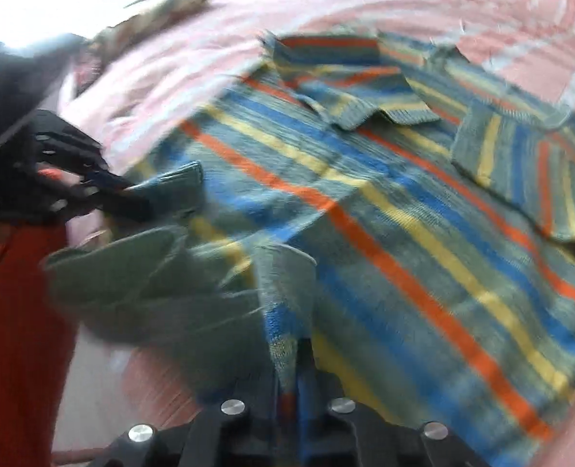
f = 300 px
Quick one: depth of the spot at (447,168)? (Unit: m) 0.187
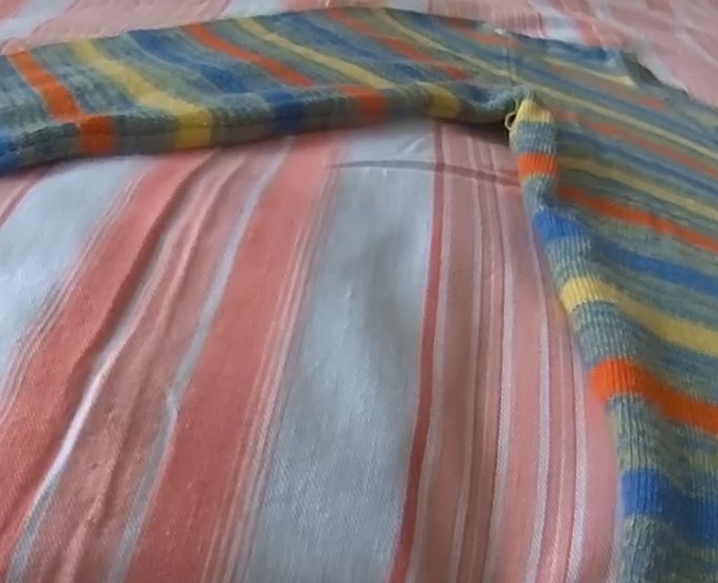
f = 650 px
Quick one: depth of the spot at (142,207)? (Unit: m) 0.156
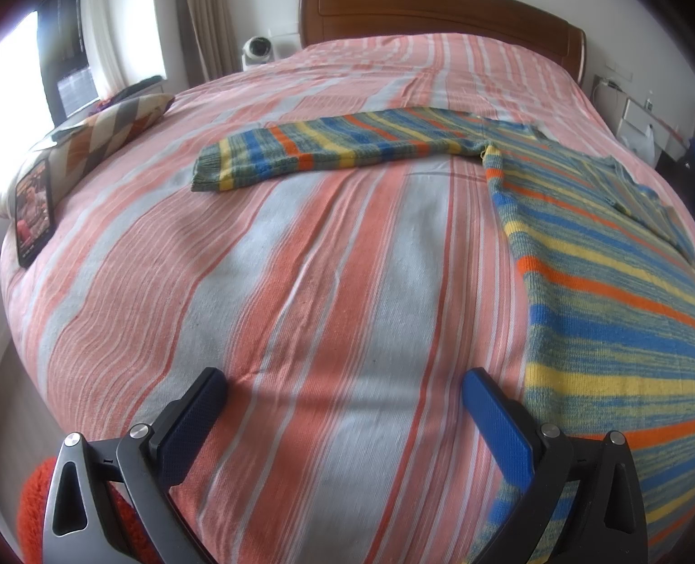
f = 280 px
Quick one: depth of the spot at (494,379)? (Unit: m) 0.087
